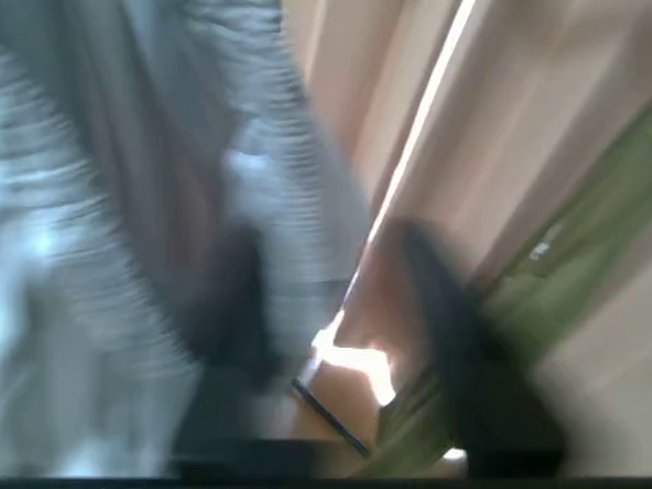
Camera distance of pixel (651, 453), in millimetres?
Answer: Estimated at 824 mm.
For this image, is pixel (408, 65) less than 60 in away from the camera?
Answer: Yes.
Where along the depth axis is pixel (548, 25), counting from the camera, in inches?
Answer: About 21.7 in.
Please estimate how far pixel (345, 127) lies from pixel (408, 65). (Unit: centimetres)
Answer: Estimated: 16.2 cm.
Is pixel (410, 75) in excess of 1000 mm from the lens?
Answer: No.
